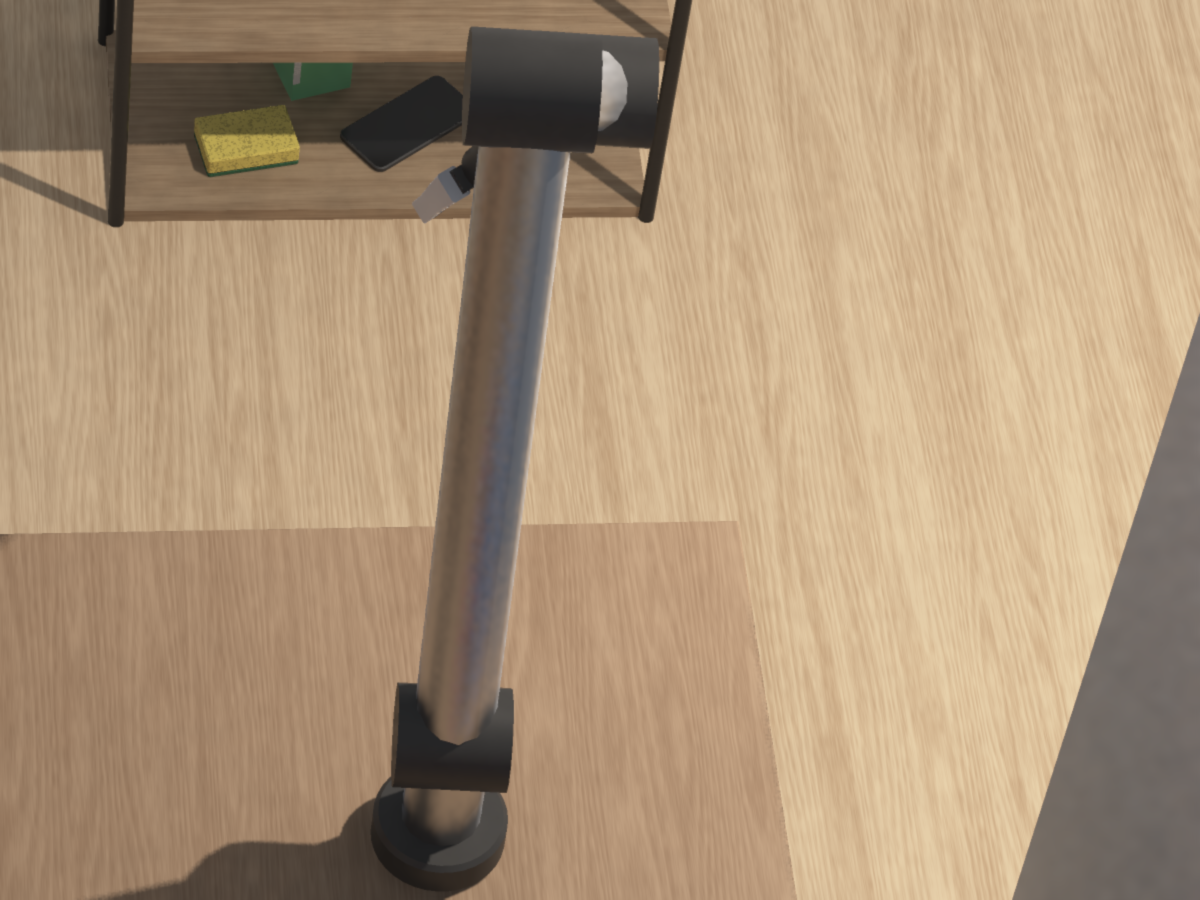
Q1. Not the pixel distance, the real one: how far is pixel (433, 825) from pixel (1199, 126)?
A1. It's about 2.14 m.

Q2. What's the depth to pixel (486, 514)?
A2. The depth is 3.51 m.

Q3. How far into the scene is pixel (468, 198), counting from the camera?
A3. 5.40 m from the camera.

